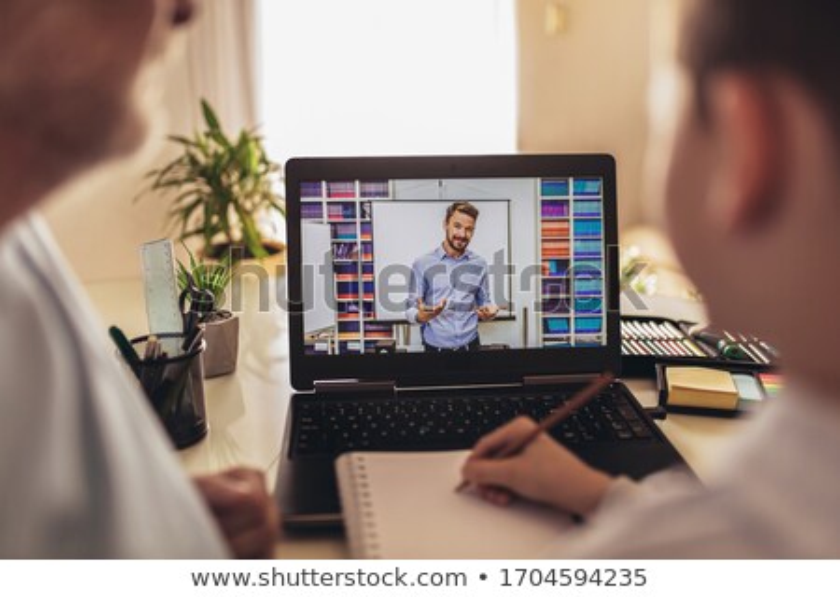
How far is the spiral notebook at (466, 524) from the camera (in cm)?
62.4
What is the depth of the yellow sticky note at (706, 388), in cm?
83.0
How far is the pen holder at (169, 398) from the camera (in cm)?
77.5
